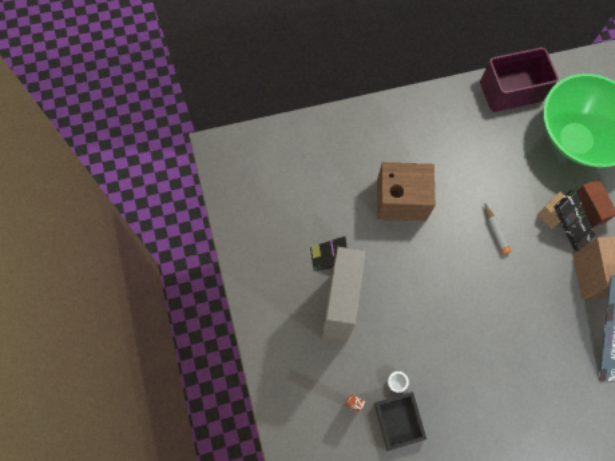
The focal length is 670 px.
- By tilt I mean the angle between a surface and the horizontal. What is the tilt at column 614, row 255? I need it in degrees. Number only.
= 0
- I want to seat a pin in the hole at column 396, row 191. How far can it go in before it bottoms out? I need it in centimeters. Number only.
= 2.8
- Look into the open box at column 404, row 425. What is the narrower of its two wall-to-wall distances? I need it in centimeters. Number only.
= 4.9
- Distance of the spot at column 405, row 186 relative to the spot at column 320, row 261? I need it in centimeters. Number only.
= 18.4
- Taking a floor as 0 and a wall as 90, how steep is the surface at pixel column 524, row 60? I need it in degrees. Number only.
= 90
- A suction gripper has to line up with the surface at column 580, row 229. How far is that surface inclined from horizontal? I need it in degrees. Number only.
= 40
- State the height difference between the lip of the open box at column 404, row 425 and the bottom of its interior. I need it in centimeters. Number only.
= 1.7
